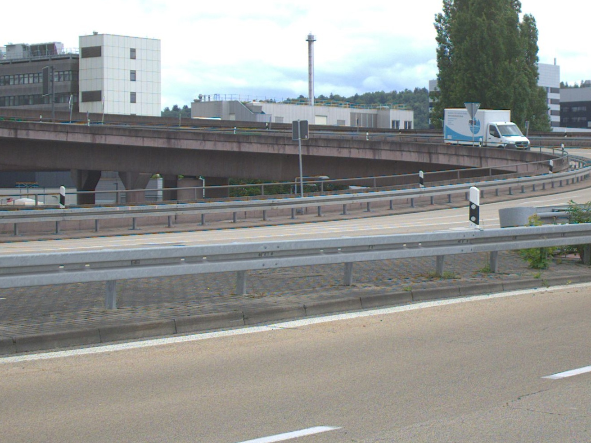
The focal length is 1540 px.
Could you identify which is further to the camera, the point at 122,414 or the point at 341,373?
the point at 341,373

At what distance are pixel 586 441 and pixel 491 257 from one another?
14.4 metres

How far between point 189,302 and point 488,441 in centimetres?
760

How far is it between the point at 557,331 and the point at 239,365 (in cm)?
404

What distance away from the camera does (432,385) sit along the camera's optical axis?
37.7ft

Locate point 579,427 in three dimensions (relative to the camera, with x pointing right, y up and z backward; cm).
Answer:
(181, -131, -983)

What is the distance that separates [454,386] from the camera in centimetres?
1157

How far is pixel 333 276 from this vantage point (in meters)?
19.9

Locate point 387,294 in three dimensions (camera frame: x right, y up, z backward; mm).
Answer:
(1043, -826, -17522)

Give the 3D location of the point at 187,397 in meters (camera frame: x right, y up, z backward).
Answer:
(-0.75, -1.22, -10.82)

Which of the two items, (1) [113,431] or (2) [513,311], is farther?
(2) [513,311]

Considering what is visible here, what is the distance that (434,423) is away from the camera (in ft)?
32.3

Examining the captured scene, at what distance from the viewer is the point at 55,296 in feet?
55.4

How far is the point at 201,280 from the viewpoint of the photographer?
742 inches

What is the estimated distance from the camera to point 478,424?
32.4 ft

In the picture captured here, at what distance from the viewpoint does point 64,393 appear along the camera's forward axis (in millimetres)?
10940

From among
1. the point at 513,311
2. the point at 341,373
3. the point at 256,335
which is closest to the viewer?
the point at 341,373

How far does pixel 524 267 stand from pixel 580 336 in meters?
7.36

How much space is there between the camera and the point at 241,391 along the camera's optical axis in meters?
11.2

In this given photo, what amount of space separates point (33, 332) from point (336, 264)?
487 centimetres

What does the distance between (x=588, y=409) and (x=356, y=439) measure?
2.10 metres

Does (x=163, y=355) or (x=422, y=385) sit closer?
(x=422, y=385)

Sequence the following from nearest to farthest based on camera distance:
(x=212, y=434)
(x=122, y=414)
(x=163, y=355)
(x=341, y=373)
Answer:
1. (x=212, y=434)
2. (x=122, y=414)
3. (x=341, y=373)
4. (x=163, y=355)
